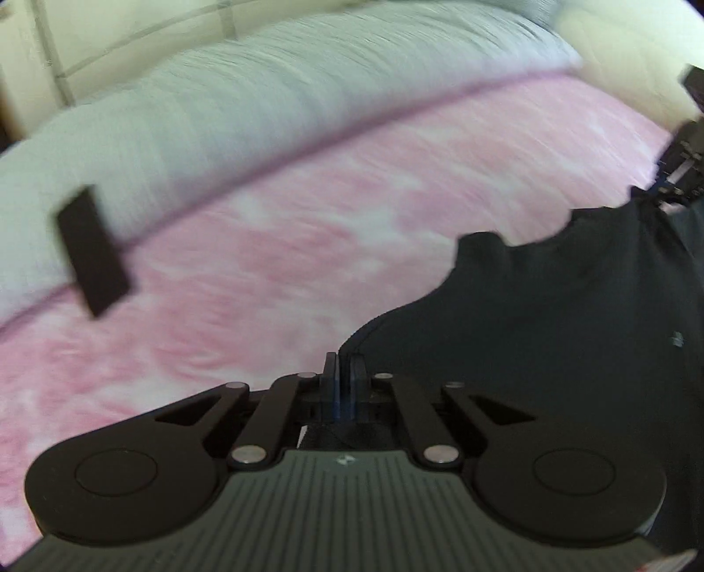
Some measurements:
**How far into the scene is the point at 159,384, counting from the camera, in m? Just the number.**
0.251

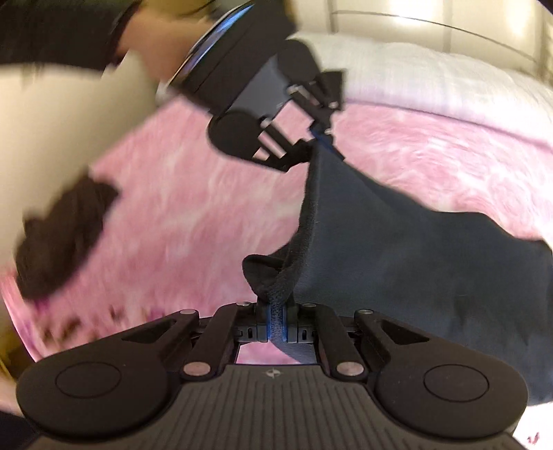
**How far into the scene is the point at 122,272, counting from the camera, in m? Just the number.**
0.350

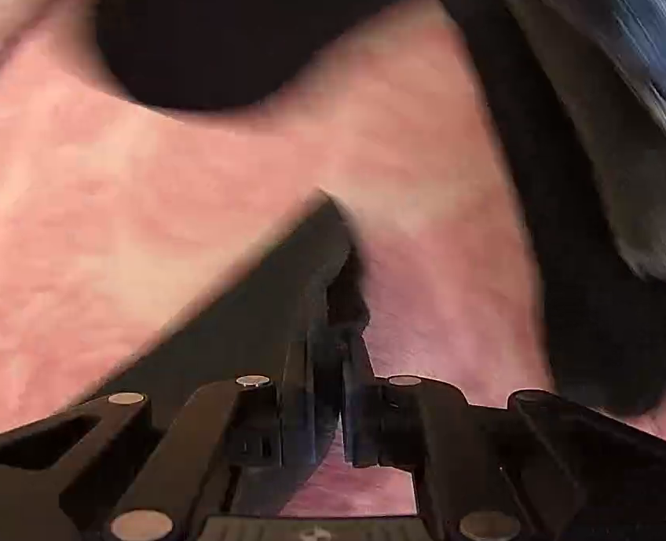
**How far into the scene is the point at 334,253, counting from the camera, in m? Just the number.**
0.194

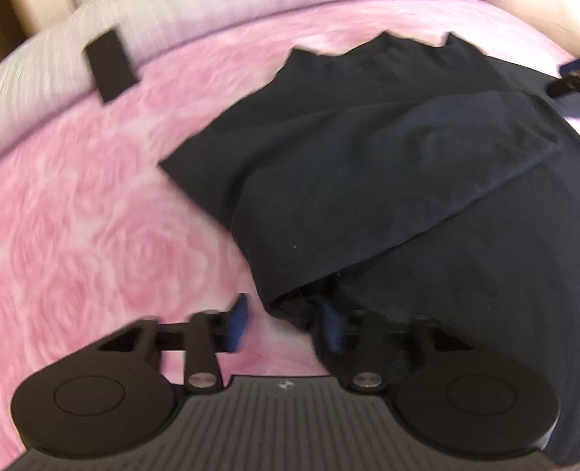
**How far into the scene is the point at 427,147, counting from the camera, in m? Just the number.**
0.201

